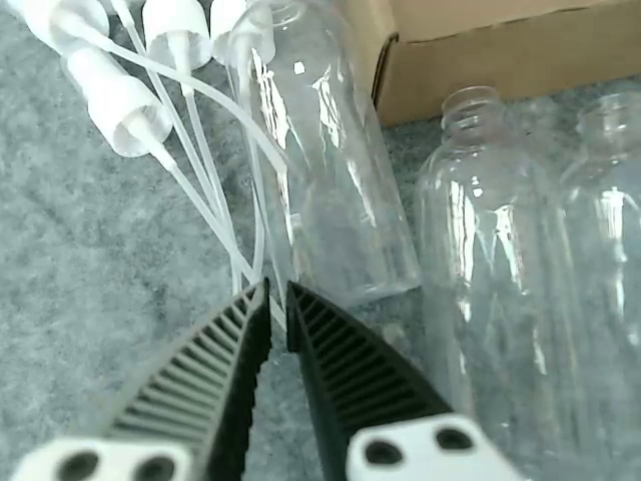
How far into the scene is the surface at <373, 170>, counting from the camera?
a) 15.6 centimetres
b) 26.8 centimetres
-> a
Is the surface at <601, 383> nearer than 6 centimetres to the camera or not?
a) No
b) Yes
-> a
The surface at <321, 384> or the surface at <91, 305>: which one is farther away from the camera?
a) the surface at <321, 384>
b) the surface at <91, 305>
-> b
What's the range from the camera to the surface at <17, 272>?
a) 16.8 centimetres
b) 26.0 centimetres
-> a
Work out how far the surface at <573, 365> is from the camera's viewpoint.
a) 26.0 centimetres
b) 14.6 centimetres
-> b
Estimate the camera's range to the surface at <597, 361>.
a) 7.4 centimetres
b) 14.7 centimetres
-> b
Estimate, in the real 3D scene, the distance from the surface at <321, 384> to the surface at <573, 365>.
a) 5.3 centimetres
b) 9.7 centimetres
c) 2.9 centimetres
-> b
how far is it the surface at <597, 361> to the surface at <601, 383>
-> 0.7 centimetres
